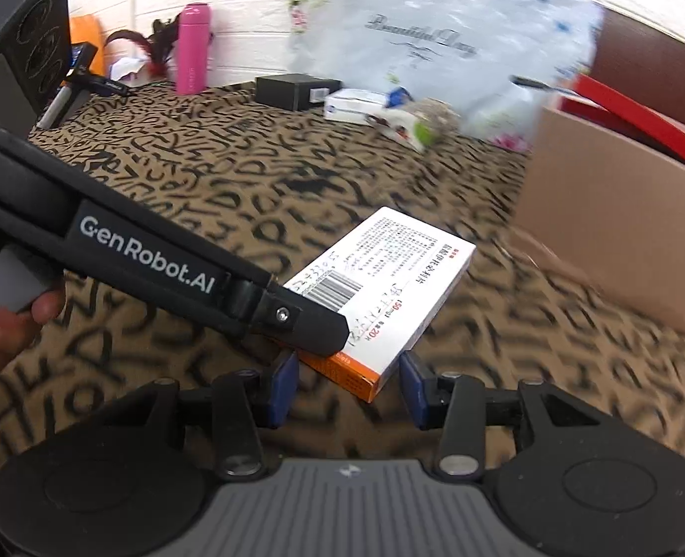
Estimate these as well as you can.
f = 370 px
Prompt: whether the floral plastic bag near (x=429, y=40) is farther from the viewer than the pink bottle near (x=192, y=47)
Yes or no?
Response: No.

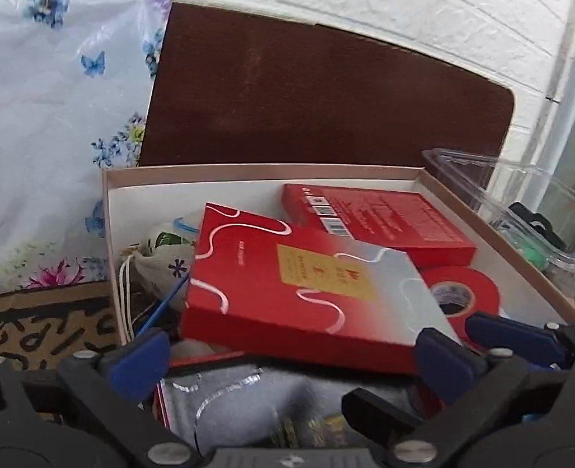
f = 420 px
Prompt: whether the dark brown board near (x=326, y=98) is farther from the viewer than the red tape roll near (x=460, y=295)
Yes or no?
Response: Yes.

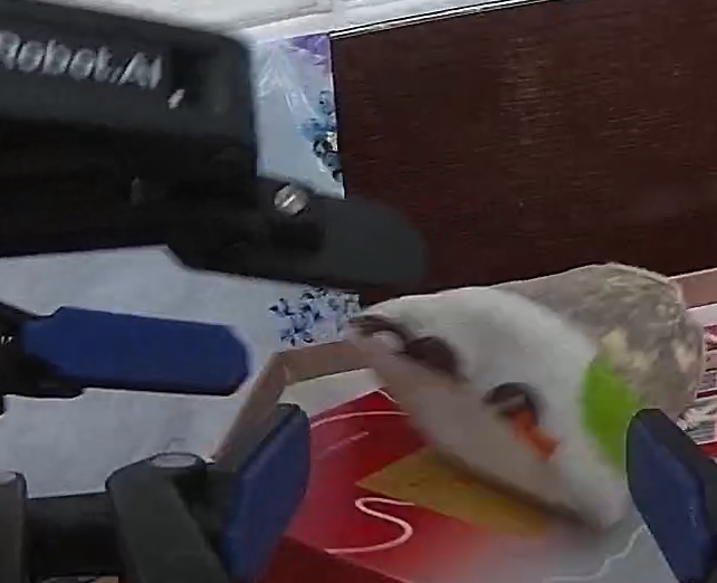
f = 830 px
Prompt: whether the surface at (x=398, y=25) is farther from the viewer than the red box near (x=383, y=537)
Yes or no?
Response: Yes.

